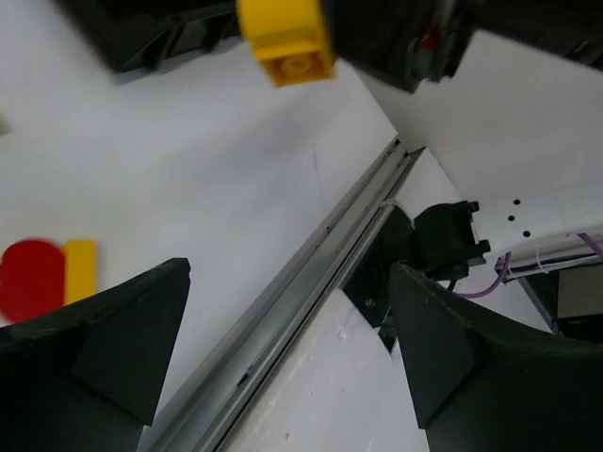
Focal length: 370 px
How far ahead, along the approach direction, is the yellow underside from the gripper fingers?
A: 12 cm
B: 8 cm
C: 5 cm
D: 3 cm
B
